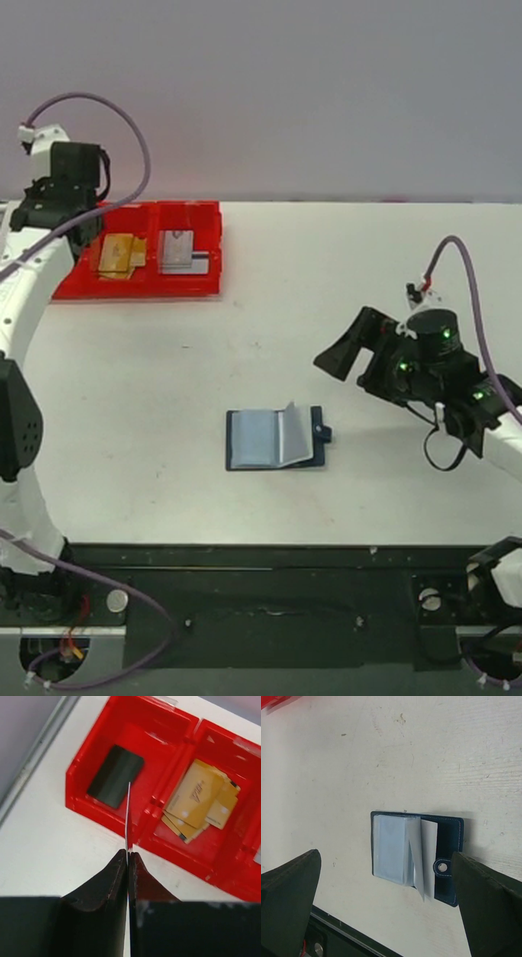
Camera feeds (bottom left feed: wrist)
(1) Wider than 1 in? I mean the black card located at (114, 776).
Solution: Yes.
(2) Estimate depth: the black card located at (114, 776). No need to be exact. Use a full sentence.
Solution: From the viewpoint of this photo, the black card located at (114, 776) is 36 cm away.
